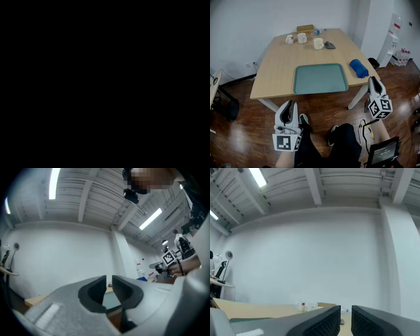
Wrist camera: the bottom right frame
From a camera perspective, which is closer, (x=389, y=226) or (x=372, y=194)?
(x=389, y=226)

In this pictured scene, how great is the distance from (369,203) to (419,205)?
4.254 feet

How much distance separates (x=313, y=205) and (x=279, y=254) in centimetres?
128.9

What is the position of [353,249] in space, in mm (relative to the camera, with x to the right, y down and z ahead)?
(563, -40, 1239)

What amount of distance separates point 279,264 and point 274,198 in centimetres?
190.3

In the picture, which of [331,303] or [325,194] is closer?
[331,303]

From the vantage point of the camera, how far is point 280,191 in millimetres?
2174

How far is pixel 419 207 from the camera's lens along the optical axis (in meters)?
1.03

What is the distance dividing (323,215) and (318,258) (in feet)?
3.16

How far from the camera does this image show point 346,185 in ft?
5.12

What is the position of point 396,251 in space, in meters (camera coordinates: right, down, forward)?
(0.944, -0.032, 0.760)

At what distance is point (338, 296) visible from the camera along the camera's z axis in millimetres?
1016

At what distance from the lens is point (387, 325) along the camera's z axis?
3.7 cm

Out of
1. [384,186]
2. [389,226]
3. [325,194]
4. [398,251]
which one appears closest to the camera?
[398,251]

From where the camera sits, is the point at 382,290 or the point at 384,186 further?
the point at 384,186

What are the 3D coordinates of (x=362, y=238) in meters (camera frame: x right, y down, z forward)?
(0.741, -0.241, 1.270)

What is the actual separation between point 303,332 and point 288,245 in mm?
1828

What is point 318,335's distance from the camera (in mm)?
59

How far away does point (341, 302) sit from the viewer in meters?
0.97

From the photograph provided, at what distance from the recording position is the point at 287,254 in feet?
5.60

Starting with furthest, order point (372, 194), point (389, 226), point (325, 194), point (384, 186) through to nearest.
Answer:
point (325, 194), point (372, 194), point (384, 186), point (389, 226)

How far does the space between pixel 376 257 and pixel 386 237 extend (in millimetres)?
381

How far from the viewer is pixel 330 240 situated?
1.48m
